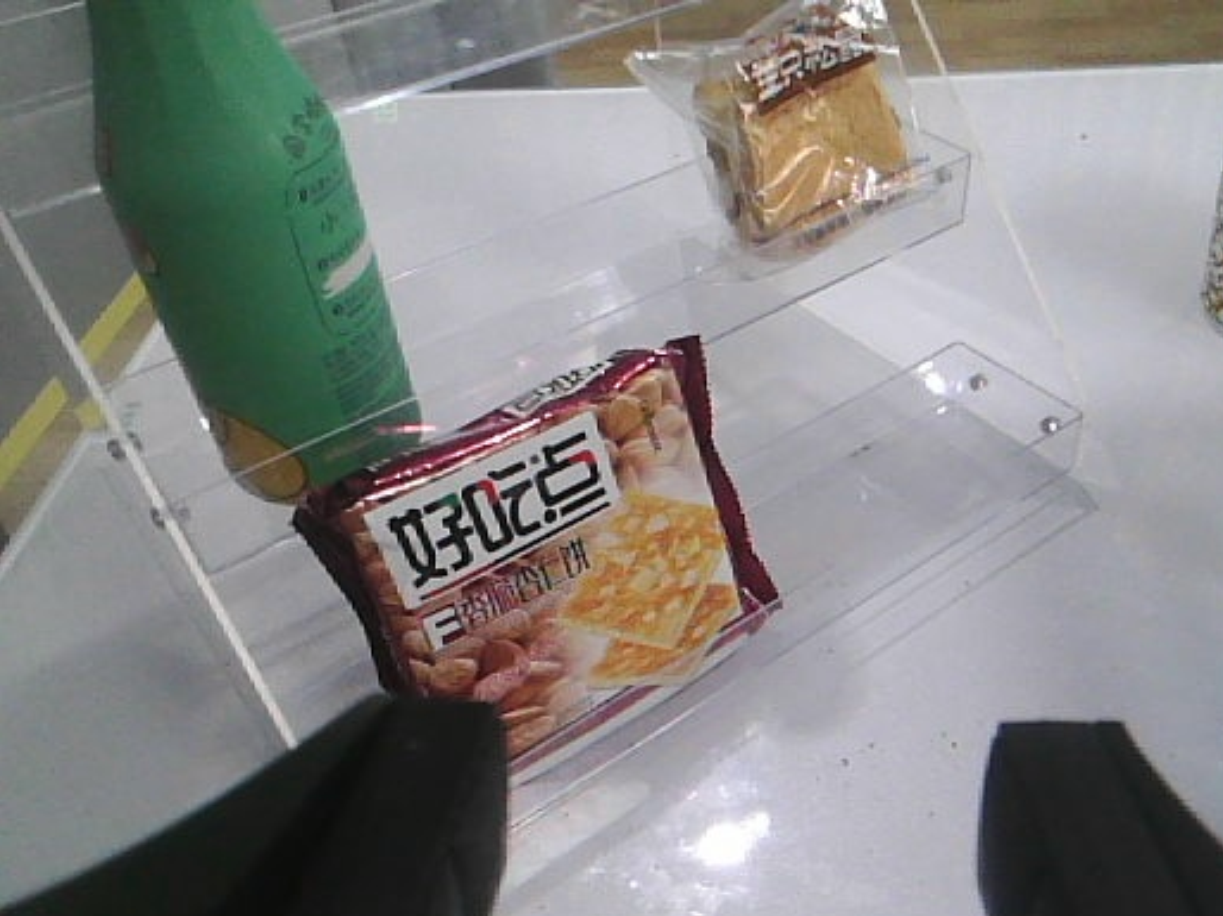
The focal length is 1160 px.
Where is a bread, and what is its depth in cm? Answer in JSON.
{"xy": [812, 134], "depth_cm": 46.1}
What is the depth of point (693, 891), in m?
0.389
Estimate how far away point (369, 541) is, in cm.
35.0
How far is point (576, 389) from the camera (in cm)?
38.8
